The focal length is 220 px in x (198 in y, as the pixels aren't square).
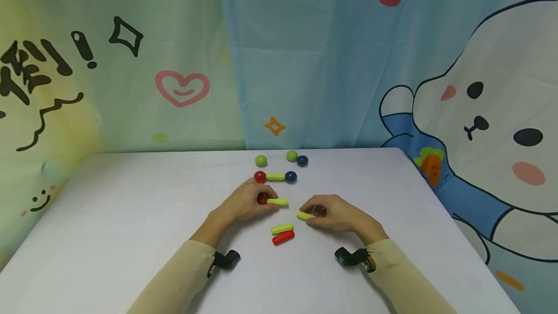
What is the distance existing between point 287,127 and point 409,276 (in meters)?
0.451

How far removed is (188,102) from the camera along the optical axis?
1.850 ft

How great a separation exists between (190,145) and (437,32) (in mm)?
674

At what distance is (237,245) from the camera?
47.5cm

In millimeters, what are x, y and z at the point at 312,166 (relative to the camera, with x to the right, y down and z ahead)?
(122, 29, 643)

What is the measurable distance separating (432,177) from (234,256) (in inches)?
24.49

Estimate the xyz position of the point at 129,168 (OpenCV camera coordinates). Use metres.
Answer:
(-0.399, 0.034, 0.606)

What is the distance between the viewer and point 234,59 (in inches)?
18.84

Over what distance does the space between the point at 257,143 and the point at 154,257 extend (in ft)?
1.380

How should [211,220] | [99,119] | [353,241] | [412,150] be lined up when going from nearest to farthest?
[211,220]
[353,241]
[99,119]
[412,150]

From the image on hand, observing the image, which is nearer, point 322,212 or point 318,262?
point 318,262

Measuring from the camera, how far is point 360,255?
1.363 feet

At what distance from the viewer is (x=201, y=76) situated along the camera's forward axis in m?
0.506

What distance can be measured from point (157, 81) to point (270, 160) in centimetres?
36.7

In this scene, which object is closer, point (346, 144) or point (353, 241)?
point (353, 241)

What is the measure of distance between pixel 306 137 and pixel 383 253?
0.398m

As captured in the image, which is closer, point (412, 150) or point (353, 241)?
point (353, 241)

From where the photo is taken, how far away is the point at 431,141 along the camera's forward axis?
60.7 cm

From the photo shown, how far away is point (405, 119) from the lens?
64.1 centimetres

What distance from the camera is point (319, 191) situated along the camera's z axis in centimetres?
59.0

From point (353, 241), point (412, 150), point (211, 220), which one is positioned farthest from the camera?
point (412, 150)

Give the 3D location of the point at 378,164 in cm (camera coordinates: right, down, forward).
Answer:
(32.4, 2.3, 65.5)

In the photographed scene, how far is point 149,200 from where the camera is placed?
54.3 cm
